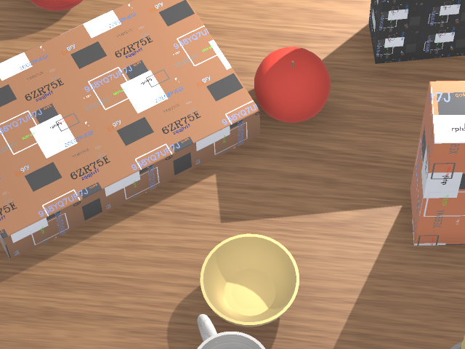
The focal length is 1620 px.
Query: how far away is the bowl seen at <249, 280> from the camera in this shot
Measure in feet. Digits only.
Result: 5.5
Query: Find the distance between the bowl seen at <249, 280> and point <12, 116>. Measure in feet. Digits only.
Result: 1.0
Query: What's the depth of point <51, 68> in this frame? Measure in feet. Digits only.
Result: 5.7
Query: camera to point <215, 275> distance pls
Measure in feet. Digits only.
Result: 5.5
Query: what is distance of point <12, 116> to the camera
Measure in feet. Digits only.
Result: 5.6
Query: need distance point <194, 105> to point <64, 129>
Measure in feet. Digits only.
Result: 0.5
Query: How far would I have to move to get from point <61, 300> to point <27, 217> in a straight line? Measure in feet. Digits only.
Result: 0.3
